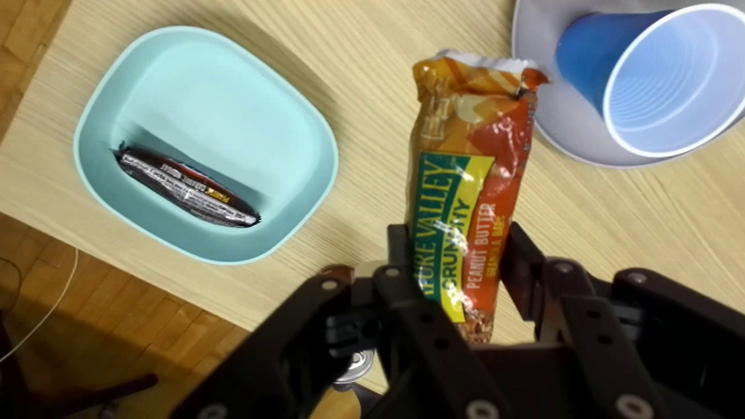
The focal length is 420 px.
### How far off is the teal dish @ (220, 110) from whoever took this picture? Reply in plain English.
35.6 cm from the camera.

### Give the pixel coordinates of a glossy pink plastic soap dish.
I'd need a view that shows the glossy pink plastic soap dish, and this one doesn't.

### Can the camera see the dark wrapped bar right now? True or false?
True.

